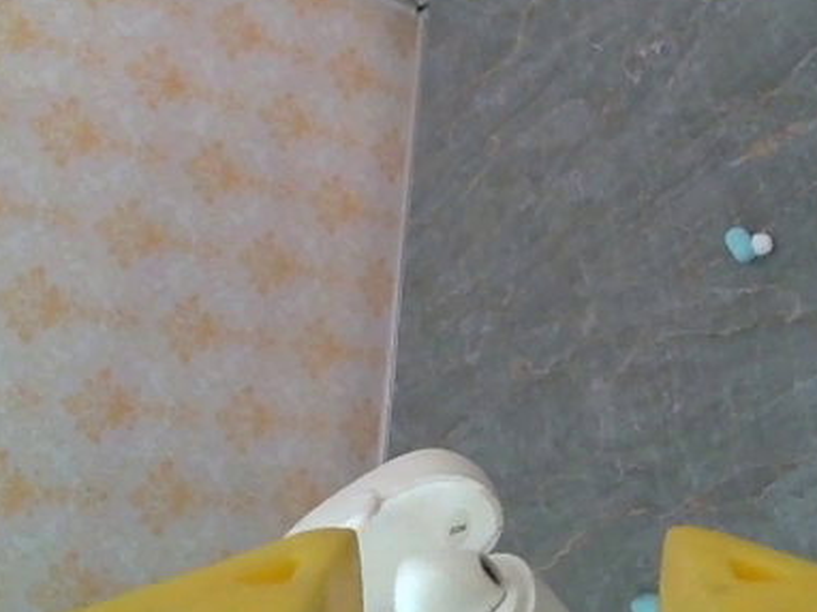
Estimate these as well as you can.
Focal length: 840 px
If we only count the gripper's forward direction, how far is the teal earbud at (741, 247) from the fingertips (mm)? ~358 mm
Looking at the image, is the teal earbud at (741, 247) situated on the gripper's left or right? right
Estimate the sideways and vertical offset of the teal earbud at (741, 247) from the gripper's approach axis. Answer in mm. right: 131 mm / down: 132 mm
